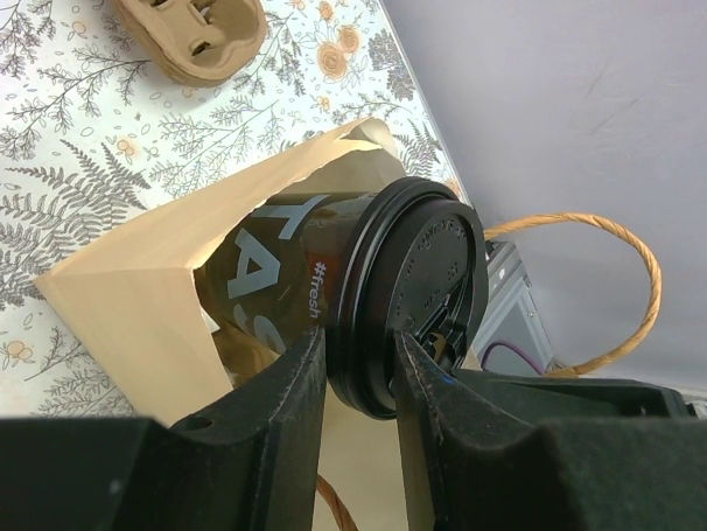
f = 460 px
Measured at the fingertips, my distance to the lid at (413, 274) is 2.7 cm.
